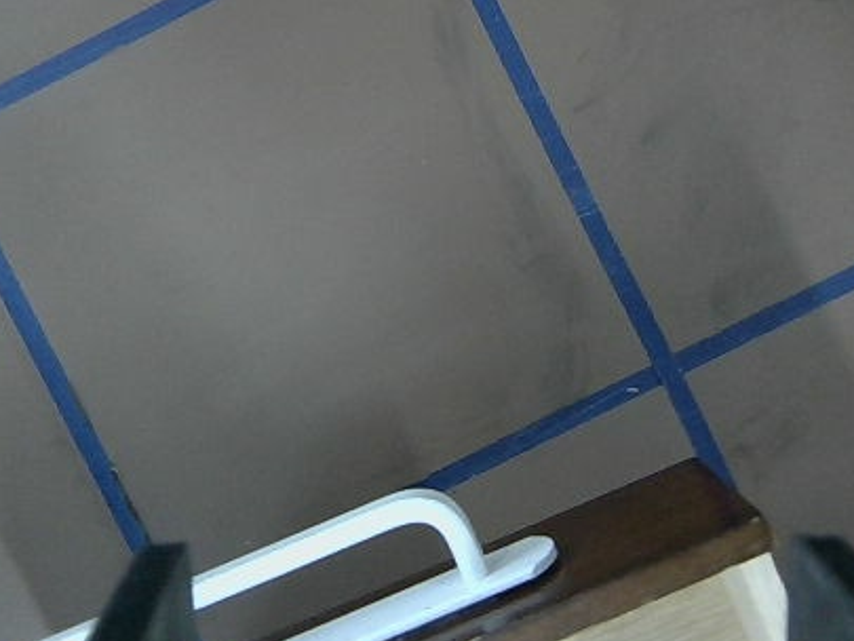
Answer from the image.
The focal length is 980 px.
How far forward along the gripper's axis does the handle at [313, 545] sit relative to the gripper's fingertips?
approximately 5 in
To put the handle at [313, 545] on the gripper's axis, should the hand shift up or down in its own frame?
down
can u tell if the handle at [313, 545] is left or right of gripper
left
